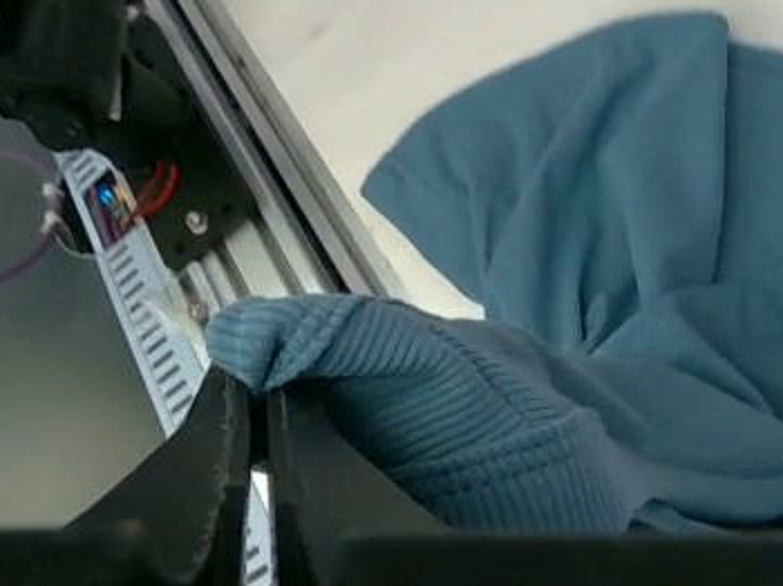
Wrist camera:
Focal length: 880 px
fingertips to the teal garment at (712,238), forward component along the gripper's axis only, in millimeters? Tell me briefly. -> 163 mm or so.
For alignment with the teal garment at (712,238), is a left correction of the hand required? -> No
